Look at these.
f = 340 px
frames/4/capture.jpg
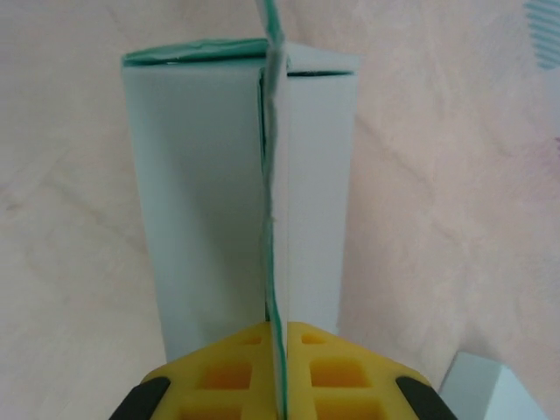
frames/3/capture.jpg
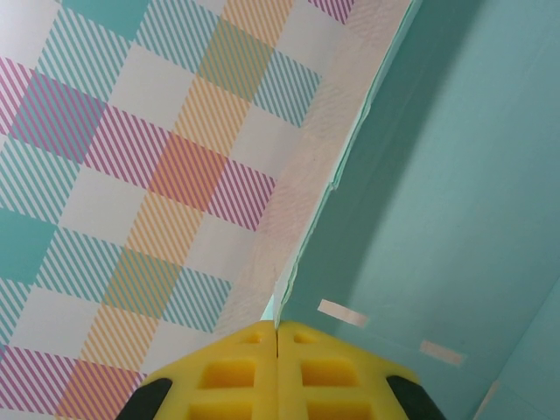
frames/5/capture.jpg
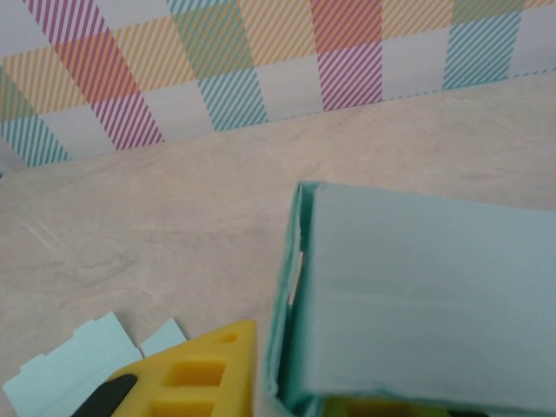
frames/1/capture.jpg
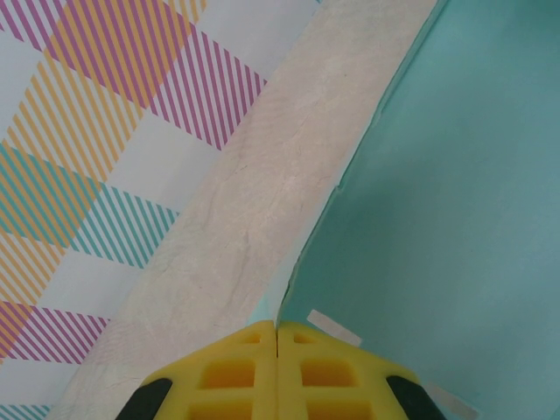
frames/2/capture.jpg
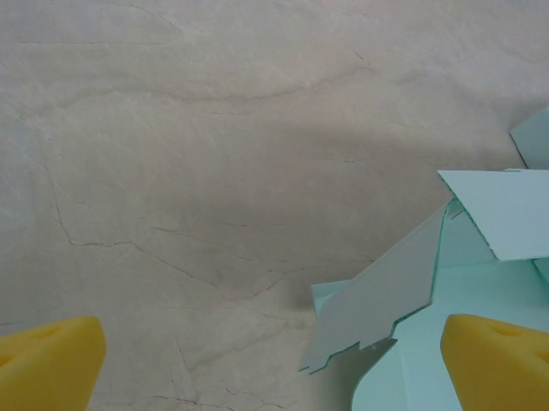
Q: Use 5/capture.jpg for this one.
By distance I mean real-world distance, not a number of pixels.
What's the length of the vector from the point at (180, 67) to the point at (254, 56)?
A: 4.2 inches.
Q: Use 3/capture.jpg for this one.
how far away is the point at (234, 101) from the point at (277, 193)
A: 5.9 inches.
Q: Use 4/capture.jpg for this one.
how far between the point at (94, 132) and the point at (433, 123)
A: 10.9 inches.
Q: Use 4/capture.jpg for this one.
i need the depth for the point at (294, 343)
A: 3.0 inches.
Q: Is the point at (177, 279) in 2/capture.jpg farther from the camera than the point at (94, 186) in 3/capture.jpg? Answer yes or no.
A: No.
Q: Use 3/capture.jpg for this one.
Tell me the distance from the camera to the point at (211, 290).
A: 20.8 inches.
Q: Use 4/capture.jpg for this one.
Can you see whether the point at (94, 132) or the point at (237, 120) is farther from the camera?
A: The point at (94, 132).
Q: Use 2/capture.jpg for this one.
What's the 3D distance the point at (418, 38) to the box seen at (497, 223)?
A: 12.0 inches.
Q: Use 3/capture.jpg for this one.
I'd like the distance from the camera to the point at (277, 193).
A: 19.4 inches.
